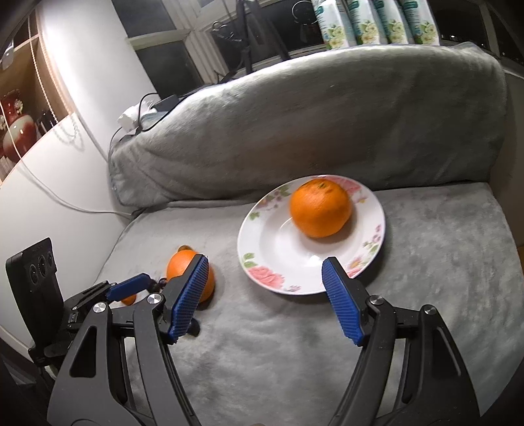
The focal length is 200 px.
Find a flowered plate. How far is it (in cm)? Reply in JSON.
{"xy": [277, 256], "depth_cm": 24.0}
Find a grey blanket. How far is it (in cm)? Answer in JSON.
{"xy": [392, 116], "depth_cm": 18.2}
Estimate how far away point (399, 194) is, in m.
0.233
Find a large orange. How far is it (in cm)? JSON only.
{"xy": [321, 207], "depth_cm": 20.8}
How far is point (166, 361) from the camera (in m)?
0.043
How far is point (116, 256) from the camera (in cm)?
41.1
